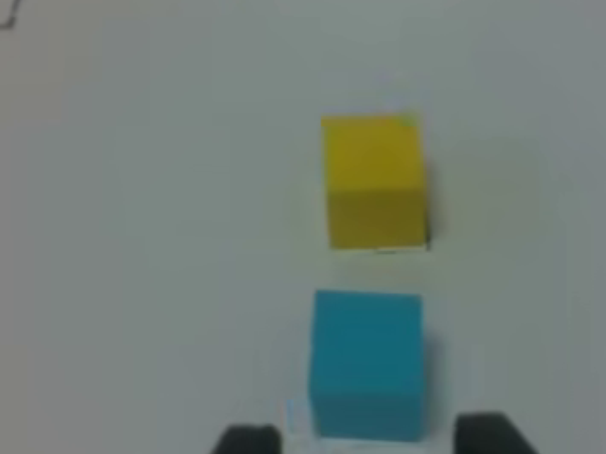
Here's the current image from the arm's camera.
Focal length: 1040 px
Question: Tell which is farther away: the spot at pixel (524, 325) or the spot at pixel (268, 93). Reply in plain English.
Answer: The spot at pixel (268, 93), by depth.

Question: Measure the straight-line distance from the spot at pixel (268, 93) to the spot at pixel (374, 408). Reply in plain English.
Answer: Just about 0.196m.

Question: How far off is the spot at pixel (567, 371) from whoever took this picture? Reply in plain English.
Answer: Looks like 0.407m.

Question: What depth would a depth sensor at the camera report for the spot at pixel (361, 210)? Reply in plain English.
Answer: It's roughly 0.427m from the lens.

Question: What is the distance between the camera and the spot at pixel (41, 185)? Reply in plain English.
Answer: I'd estimate 0.480m.

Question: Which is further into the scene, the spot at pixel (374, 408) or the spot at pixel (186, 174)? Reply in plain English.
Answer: The spot at pixel (186, 174) sits farther back.

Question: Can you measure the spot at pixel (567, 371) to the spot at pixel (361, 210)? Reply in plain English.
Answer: It's about 0.104m.

